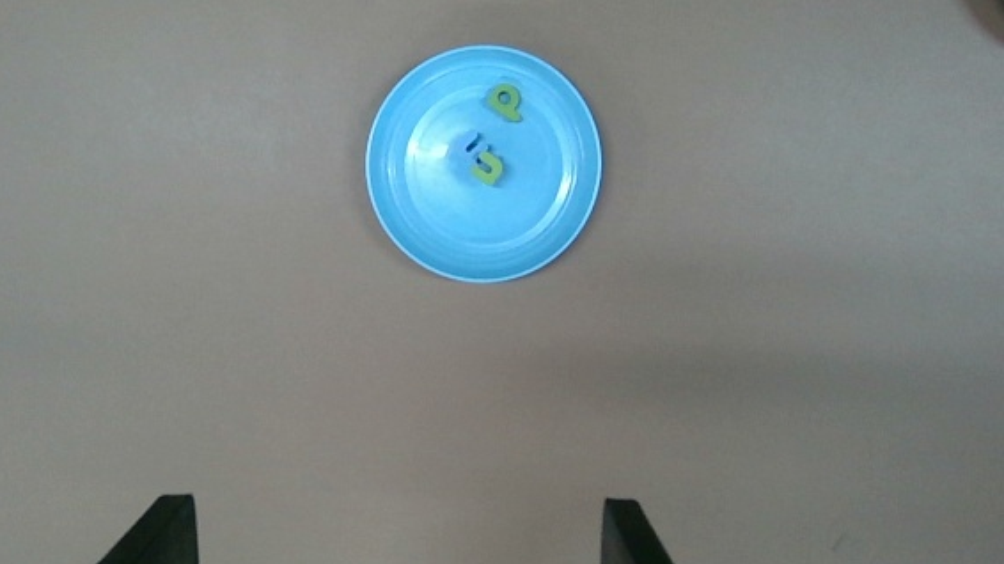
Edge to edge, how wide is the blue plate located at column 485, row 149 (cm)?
About 20.0 cm.
